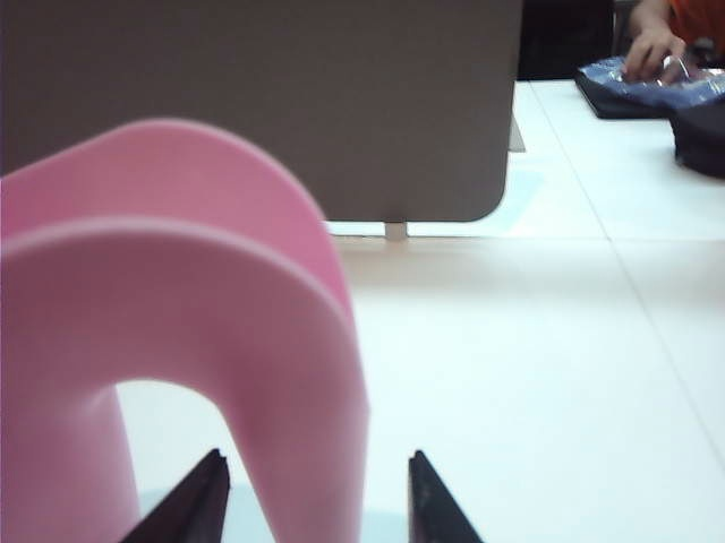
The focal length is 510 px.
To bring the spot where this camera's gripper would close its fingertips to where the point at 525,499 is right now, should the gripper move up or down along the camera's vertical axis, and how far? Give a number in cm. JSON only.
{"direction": "down", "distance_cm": 8.1}

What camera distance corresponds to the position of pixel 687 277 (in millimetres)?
433

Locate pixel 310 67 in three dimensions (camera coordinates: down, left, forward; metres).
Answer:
(-0.170, 0.049, 0.432)

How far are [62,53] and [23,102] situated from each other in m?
0.071

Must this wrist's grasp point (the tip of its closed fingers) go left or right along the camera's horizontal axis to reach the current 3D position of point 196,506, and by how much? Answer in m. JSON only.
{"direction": "left", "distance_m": 0.018}

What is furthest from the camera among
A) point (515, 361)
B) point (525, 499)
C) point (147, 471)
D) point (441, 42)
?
point (441, 42)

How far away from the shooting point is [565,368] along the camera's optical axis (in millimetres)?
347

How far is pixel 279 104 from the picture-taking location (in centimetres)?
45.3

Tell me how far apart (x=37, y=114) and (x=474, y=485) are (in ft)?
1.643

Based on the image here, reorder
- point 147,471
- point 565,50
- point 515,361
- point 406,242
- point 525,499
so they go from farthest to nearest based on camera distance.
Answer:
1. point 565,50
2. point 406,242
3. point 515,361
4. point 147,471
5. point 525,499

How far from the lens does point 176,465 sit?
0.298 metres

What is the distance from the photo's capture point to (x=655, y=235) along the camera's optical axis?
49.7 centimetres

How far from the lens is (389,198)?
19.36 inches

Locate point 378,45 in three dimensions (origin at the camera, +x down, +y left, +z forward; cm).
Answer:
(-18.1, -0.8, 41.7)

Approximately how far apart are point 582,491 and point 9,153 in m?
0.580

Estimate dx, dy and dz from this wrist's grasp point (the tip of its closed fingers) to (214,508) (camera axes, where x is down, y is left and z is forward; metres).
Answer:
(0.006, 0.019, -0.003)

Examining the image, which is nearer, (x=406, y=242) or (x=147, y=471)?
(x=147, y=471)

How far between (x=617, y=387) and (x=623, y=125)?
2.007 feet

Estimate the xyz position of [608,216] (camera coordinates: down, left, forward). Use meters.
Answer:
(-0.055, -0.250, 0.539)

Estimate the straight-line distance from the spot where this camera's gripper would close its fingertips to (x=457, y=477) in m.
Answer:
0.206

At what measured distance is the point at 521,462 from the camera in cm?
28.5

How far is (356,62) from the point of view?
0.426 meters

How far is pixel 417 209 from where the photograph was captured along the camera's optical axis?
0.496 metres

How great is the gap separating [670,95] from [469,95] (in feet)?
1.861

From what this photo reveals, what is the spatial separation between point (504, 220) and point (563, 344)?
0.683 ft

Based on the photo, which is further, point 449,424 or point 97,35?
point 97,35

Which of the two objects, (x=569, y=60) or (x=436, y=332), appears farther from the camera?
(x=569, y=60)
